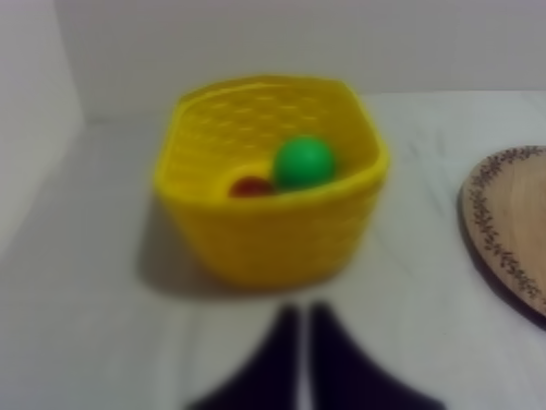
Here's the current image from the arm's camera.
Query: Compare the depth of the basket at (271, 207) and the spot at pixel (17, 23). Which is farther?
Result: the spot at pixel (17, 23)
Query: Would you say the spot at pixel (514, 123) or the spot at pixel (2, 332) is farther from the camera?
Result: the spot at pixel (514, 123)
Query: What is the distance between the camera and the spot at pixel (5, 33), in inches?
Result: 17.1 in
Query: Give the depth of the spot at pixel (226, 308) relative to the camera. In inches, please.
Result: 13.6 in
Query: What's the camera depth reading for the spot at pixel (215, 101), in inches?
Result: 17.8 in
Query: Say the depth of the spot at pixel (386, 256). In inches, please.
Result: 14.6 in
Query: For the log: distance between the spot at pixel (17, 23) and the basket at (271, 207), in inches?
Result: 18.1 in
